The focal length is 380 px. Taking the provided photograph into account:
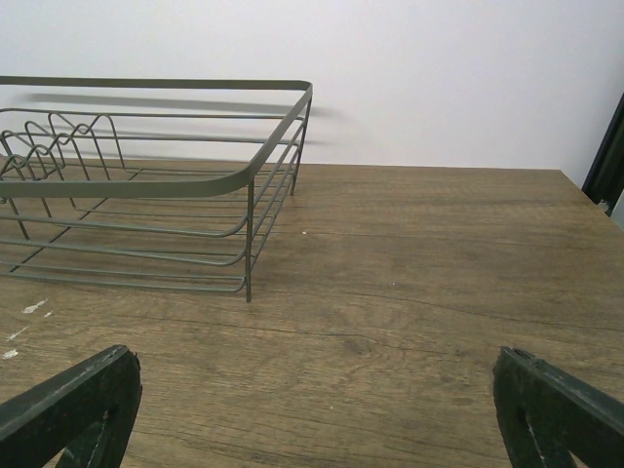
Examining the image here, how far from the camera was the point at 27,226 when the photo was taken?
0.387m

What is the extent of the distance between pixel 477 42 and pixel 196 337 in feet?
1.329

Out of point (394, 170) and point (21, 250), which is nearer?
point (21, 250)

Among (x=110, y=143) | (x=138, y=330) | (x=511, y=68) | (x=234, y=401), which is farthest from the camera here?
(x=110, y=143)

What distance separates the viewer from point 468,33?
0.401 meters

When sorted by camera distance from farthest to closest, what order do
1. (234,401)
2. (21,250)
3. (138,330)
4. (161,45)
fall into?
(161,45)
(21,250)
(138,330)
(234,401)

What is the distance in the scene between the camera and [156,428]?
207mm

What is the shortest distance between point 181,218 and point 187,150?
16.3cm

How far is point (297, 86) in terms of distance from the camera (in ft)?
1.323

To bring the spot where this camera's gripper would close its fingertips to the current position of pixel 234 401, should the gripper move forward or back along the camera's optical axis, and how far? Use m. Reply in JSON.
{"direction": "forward", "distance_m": 0.125}

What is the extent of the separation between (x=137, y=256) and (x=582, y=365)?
13.21 inches

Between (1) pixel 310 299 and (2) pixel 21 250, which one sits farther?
(2) pixel 21 250

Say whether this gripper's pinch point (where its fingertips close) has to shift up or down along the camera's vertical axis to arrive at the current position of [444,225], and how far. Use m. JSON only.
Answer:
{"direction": "up", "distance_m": 0.042}

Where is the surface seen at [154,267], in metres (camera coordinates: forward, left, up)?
(0.327, 0.134, -0.029)

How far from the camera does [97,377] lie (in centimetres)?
7.8

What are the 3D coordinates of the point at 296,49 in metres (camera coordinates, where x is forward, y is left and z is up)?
(0.429, 0.015, 0.210)

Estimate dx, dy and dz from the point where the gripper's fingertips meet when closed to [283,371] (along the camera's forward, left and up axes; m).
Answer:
(0.140, 0.018, -0.051)

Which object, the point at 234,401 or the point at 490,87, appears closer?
the point at 234,401

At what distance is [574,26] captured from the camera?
1.269ft

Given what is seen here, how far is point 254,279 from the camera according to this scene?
1.017ft

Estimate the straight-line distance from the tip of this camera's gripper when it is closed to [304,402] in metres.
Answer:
0.138

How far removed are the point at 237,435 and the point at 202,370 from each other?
2.01 inches

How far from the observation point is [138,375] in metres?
0.097

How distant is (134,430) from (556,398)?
211 mm

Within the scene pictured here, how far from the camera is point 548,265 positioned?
0.315m

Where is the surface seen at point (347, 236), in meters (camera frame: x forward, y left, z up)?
(0.359, -0.035, -0.002)

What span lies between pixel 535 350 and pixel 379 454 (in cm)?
12.7
